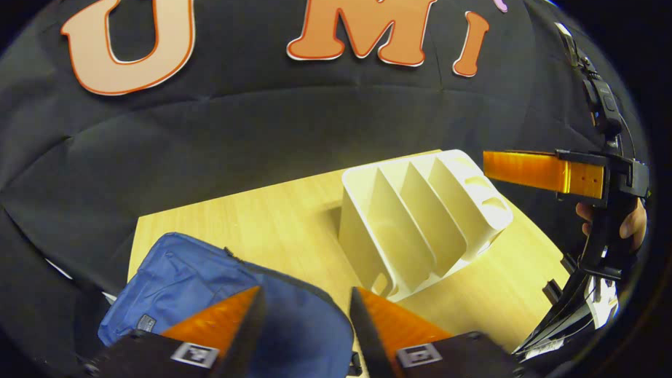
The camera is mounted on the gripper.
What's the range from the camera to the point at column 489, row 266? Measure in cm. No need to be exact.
roughly 46 cm
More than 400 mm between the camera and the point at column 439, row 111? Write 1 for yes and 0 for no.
1
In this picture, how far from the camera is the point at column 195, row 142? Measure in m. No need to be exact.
roughly 0.43 m
